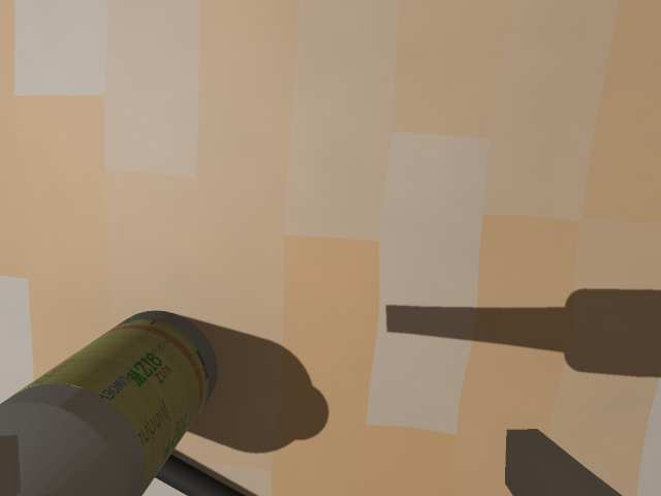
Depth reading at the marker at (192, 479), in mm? Around 280 mm.
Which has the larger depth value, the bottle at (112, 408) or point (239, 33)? Point (239, 33).
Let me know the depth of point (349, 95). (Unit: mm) Around 248 mm.
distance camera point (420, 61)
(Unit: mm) Around 242 mm.
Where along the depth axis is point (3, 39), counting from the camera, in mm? Around 258 mm.
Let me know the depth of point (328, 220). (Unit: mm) Around 260 mm.
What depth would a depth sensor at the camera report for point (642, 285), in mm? Around 251 mm.
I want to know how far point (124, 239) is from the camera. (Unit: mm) Around 271 mm.
